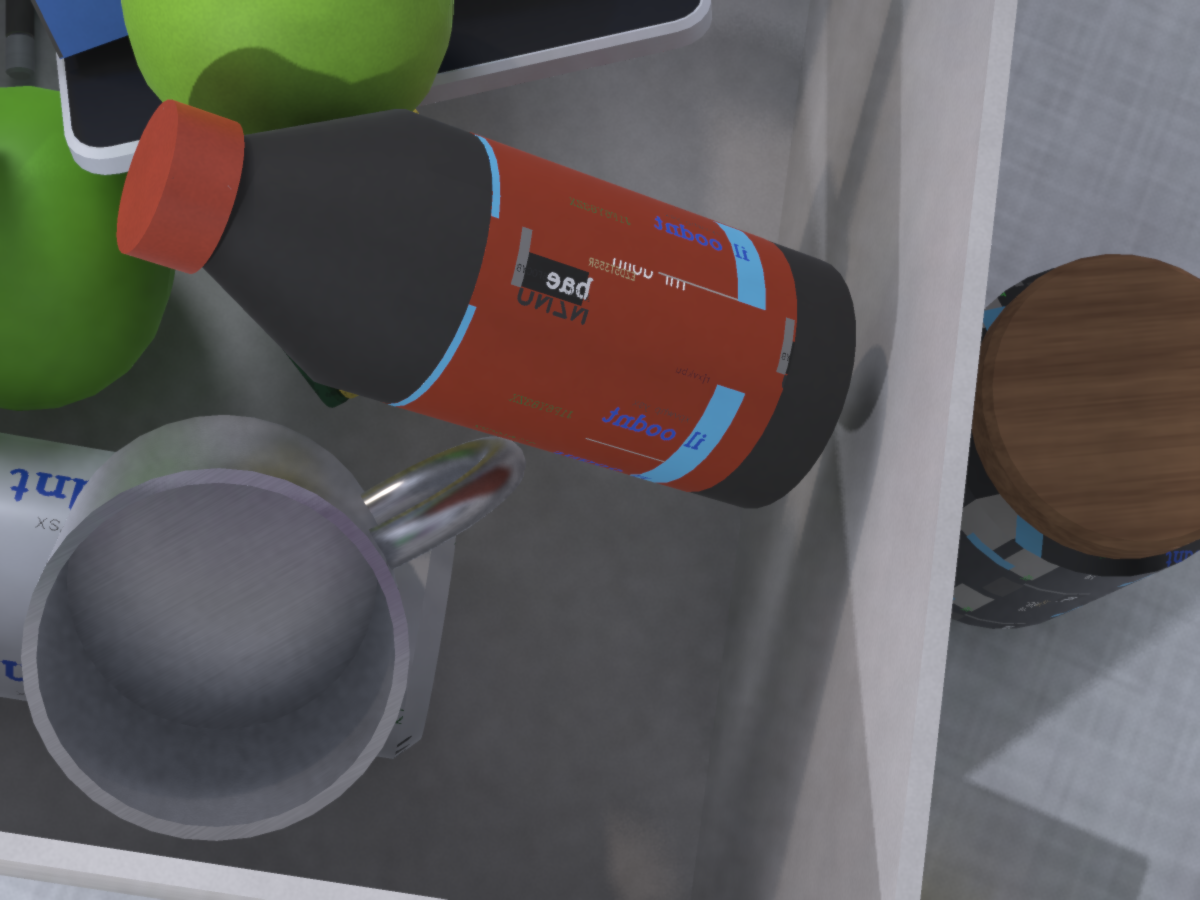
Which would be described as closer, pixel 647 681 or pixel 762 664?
pixel 762 664

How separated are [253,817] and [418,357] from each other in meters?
0.11

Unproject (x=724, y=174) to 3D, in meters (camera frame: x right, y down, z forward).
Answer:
(0.036, -0.080, 0.642)

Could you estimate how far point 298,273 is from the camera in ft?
1.33

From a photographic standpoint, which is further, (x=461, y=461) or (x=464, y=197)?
(x=461, y=461)

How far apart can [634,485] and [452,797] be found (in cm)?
10.0

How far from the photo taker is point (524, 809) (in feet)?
1.95

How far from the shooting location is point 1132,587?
24.93 inches

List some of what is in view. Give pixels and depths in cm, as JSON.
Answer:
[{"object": "mug", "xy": [236, 620], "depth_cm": 52.5}, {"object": "jar", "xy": [1081, 440], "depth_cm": 51.8}]

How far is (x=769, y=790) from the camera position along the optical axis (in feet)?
1.68

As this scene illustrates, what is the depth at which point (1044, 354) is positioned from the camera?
0.52 meters

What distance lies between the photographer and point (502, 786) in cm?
59.5

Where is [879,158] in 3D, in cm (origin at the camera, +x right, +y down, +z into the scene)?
(6.5, -6.8, 51.1)

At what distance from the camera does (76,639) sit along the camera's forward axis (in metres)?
0.52

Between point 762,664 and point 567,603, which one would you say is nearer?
point 762,664

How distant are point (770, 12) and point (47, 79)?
211mm

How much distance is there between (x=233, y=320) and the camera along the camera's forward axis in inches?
24.16

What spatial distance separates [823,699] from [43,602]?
16.4 centimetres
